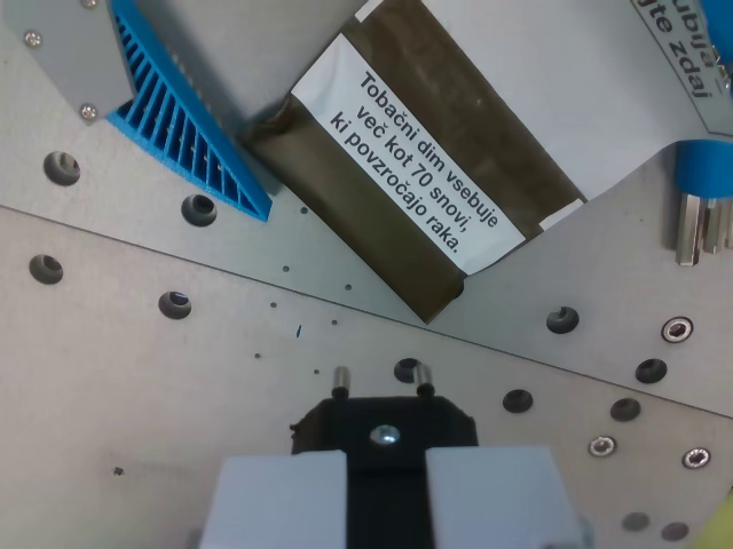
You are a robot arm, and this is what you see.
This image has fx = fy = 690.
Estimate the camera's range to the grey bracket at (75, 52). (Unit: cm) No need to be exact. Answer: 29 cm
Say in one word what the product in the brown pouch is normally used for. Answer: Smoking
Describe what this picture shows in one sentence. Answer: A gripper reaches over a metal surface with holes, where a tobacco pouch with a Slovenian health warning lies near some blue plastic parts.
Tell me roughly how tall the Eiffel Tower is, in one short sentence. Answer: The Eiffel Tower is about 330 metres tall.
What depth would a depth sensor at the camera report for the white warning label at (414, 165), in cm? No need to be exact. Answer: 34 cm
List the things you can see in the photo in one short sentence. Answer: There is a brown and white tobacco pouch, a blue ribbed plastic part, a grey bracket with screws, a black and white gripper and a metal surface with holes.
